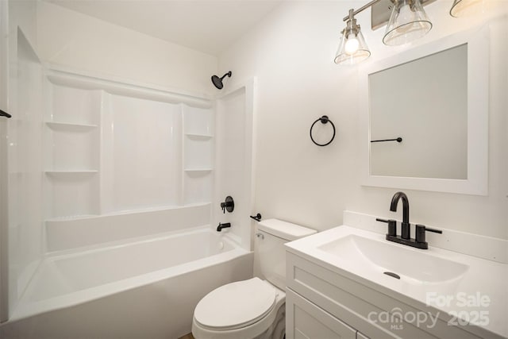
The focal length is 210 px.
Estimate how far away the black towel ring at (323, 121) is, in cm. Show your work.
Endpoints: (322, 115), (322, 146)
Real size ~ 19.7 cm
Size in pixels = 146 - 115 = 31 px
Depth = focal length * real size / size in pixels = 210 * 19.7 / 31 = 133.5 cm
